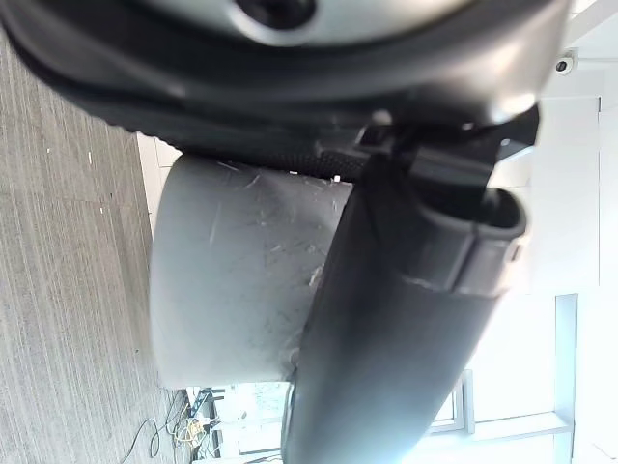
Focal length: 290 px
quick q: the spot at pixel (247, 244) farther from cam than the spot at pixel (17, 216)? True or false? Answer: false
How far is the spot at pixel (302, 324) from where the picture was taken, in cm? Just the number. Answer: 8.5
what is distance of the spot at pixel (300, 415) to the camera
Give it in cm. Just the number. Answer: 7.8
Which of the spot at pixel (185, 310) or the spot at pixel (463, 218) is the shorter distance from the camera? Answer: spot at pixel (463, 218)
